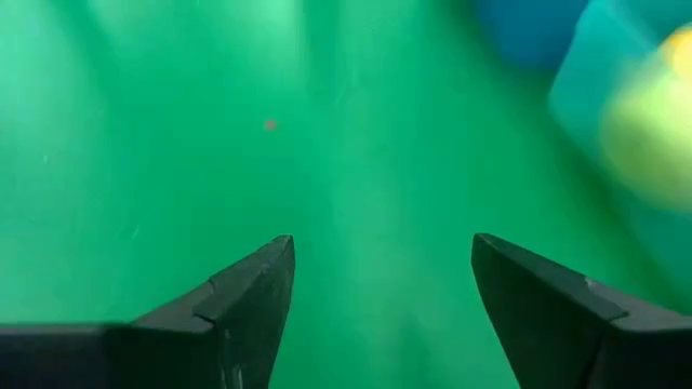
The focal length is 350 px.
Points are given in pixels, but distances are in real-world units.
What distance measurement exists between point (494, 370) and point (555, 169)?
0.402 ft

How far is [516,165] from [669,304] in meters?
0.097

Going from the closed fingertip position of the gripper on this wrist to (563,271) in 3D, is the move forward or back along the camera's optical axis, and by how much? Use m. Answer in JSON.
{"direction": "back", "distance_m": 0.030}

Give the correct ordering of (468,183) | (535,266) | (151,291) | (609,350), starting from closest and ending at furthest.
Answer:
(609,350)
(535,266)
(151,291)
(468,183)

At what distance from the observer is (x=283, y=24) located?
10.94 inches

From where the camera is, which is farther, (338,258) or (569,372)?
(338,258)

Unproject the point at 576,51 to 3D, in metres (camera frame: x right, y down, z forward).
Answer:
(0.128, -0.079, 0.192)

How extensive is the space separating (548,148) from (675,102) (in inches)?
2.69

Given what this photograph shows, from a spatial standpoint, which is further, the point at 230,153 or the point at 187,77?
the point at 187,77

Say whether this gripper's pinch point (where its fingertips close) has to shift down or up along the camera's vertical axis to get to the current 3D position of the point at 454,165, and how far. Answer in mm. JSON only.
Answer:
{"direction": "up", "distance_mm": 36}

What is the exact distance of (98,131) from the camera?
0.715ft

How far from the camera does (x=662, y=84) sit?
154mm

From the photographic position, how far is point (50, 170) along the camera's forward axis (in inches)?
7.97

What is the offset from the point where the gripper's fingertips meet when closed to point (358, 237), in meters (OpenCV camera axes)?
(-0.003, 0.004, 0.075)

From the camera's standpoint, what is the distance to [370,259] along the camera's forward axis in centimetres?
17.8

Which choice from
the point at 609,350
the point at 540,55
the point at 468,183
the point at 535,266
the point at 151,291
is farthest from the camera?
the point at 540,55

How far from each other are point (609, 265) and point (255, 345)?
183 mm

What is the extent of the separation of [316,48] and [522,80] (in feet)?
0.497

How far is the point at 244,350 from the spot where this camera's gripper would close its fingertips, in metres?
0.049

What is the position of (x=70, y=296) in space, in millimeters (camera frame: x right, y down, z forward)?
(-130, 48, 166)

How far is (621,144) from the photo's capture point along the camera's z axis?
0.589 ft

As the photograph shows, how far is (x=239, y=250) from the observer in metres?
0.179

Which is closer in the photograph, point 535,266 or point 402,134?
point 535,266

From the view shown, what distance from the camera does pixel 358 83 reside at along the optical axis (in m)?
0.244

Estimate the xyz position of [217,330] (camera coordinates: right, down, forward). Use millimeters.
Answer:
(-22, 24, 62)

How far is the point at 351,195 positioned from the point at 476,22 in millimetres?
187

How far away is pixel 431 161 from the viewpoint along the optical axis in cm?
20.9
